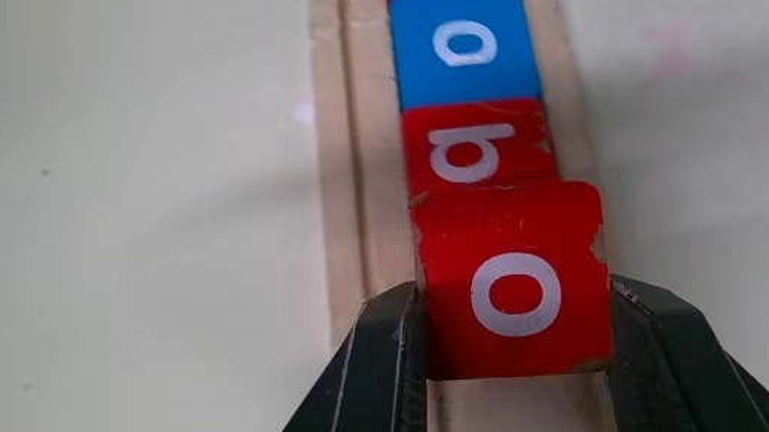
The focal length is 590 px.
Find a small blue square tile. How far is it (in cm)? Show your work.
Pixel: (460, 40)
Opposite edges: (395, 51), (531, 38)
Size in pixels = sqrt((531 - 395)^2 + (51 - 38)^2) = 137 px
True size ≈ 3.2 cm
Depth = focal length * true size / size in pixels = 590 * 3.2 / 137 = 13.8 cm
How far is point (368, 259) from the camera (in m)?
0.14
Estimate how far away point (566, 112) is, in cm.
15.3
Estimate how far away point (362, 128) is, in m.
0.14
